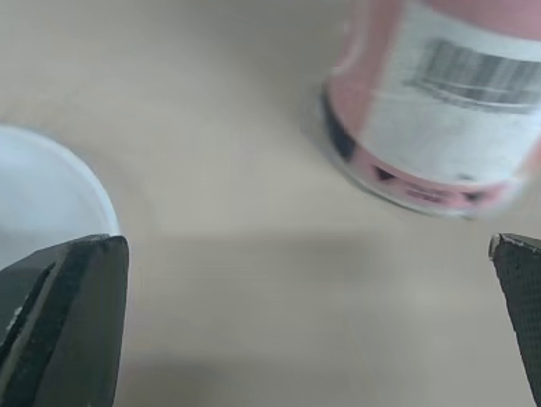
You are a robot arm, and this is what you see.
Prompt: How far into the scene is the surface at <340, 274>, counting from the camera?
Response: approx. 12.0cm

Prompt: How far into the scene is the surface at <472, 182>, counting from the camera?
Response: approx. 12.9cm

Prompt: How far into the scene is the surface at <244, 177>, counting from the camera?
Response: approx. 13.3cm

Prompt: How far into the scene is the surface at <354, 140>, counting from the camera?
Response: approx. 13.7cm

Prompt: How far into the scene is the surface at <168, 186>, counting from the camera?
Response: approx. 12.6cm

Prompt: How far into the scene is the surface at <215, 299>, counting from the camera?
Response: approx. 11.0cm

